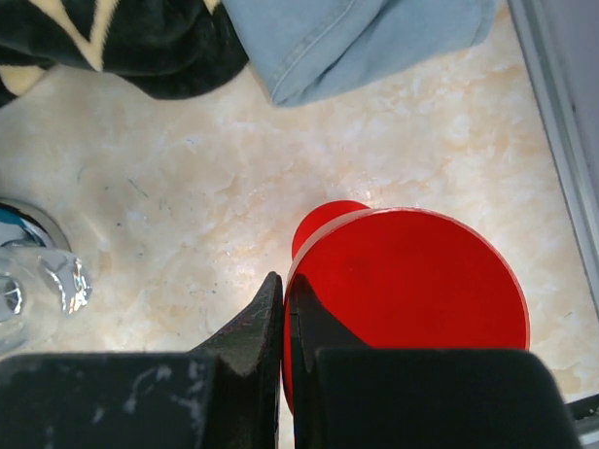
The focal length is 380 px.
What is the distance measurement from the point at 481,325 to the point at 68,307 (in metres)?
0.259

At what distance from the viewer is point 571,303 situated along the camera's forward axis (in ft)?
1.175

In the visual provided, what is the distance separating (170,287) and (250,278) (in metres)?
0.077

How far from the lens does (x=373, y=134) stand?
348 mm

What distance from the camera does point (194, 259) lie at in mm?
358

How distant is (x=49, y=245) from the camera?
34.1 centimetres

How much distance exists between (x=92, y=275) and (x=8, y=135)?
0.150 meters

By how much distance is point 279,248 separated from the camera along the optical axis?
1.170 feet

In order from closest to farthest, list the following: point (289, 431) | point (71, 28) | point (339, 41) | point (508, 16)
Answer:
point (289, 431) → point (71, 28) → point (339, 41) → point (508, 16)

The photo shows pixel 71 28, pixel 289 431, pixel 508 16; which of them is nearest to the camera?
pixel 289 431

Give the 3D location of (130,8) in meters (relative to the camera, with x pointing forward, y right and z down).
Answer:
(0.267, -0.119, -0.152)

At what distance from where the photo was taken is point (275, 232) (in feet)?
1.166

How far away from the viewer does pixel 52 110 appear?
0.348 m

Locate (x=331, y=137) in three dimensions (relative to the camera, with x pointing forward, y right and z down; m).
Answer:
(0.348, 0.029, -0.079)

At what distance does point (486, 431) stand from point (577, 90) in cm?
42.1

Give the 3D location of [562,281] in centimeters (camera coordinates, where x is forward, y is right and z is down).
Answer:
(35.7, 24.9, 5.4)

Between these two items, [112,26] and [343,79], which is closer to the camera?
[112,26]

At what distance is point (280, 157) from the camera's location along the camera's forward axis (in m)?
0.350

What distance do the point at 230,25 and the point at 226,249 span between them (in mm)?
194

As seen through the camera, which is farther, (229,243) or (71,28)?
(229,243)

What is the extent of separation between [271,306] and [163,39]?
0.276 meters

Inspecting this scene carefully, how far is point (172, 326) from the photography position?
0.363 m

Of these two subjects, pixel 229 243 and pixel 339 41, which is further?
pixel 229 243
